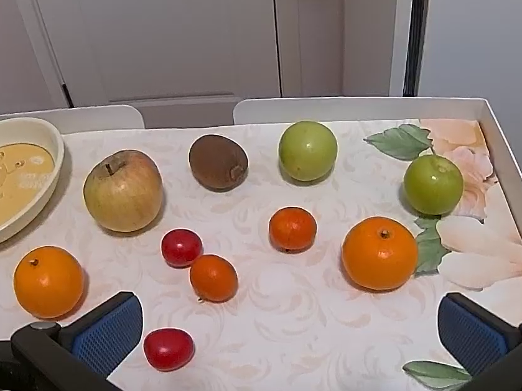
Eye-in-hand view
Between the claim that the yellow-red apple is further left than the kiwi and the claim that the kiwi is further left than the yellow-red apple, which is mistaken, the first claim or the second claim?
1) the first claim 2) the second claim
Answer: 2
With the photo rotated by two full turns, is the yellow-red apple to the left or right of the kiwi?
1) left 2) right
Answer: 1
